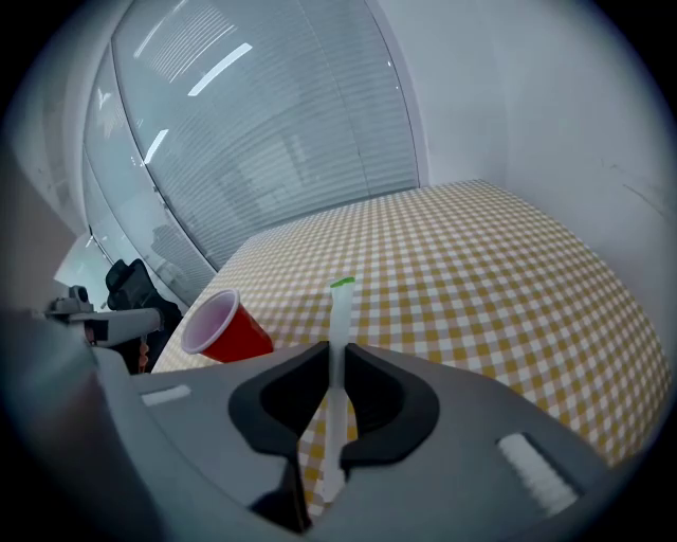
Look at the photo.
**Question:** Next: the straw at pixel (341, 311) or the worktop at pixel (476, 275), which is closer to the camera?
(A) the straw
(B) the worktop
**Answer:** A

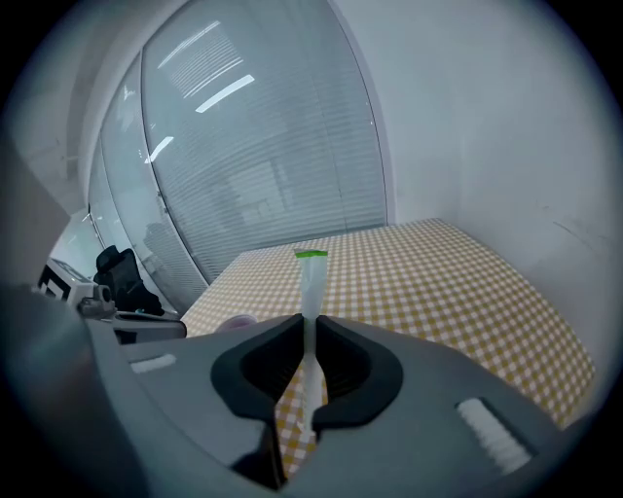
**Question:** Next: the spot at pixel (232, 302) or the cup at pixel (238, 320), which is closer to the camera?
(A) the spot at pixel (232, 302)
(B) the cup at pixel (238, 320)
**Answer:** B

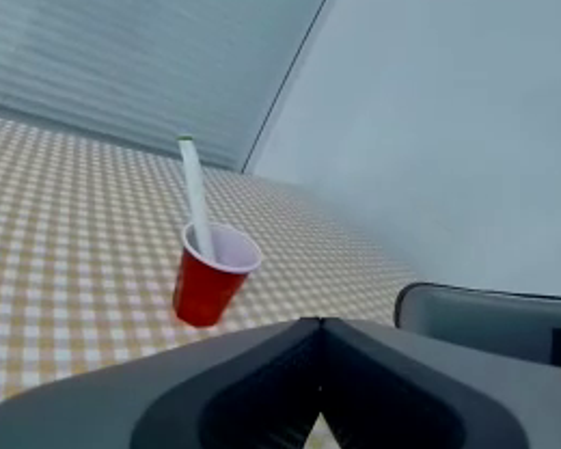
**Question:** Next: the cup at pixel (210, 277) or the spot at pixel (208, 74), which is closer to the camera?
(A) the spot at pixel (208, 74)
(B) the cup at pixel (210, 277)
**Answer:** B

